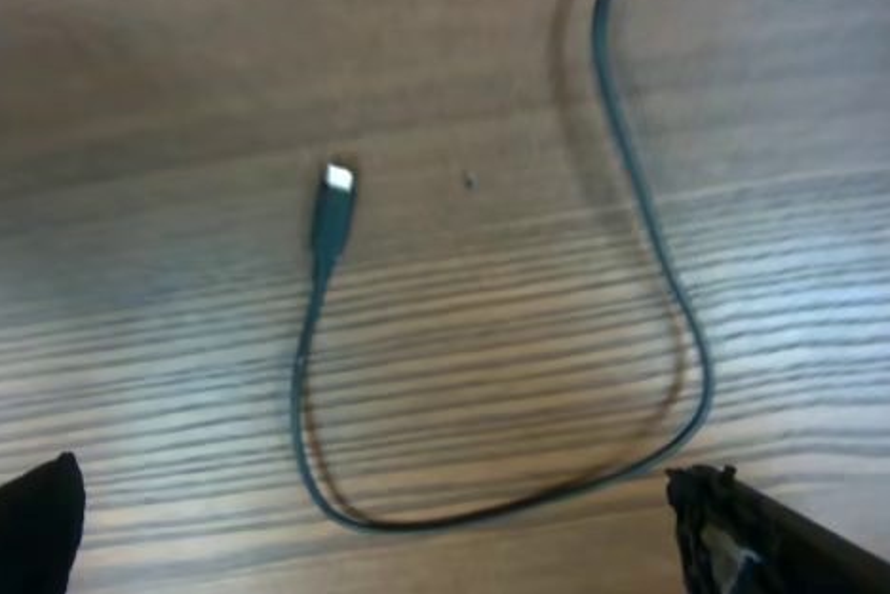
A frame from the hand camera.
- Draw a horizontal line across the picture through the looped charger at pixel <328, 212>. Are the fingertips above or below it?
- below
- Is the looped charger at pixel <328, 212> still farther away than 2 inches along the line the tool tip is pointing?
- yes
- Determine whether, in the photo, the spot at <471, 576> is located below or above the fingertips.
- below
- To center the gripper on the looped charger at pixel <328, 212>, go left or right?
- left
